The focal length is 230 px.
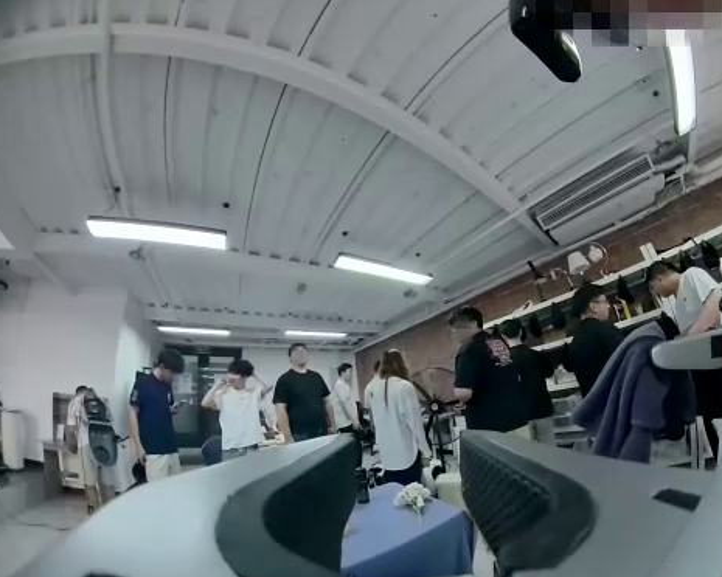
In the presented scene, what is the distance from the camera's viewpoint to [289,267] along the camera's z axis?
2793mm

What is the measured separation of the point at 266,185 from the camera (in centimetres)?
184.8

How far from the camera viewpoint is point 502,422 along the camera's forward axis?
1.106 metres

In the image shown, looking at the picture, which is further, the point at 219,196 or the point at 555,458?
the point at 219,196

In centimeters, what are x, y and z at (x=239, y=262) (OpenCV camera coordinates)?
(-134.1, -29.9, 256.1)

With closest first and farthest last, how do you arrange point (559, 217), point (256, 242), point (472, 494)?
1. point (472, 494)
2. point (559, 217)
3. point (256, 242)

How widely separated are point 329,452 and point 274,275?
2874mm

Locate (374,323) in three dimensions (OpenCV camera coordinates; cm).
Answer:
(28.7, 74.5, 496.8)

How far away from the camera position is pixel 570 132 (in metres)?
1.263

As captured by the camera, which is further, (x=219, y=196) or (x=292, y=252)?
(x=292, y=252)

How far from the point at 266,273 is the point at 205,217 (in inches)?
35.35

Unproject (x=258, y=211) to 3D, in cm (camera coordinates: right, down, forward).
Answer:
(-93.2, -69.8, 209.1)

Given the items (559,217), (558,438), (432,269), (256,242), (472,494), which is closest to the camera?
(472,494)

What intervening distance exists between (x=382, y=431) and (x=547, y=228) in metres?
2.494

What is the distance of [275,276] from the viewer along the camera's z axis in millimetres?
2846

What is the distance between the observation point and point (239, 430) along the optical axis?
1789mm

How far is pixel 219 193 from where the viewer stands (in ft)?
6.018

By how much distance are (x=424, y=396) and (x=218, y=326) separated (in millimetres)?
3528

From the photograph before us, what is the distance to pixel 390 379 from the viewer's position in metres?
1.763

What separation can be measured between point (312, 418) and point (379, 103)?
8.538 ft

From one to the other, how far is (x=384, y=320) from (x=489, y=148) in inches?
156.01

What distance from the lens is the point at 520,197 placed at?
6.427 ft

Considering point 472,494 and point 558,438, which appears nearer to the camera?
point 472,494
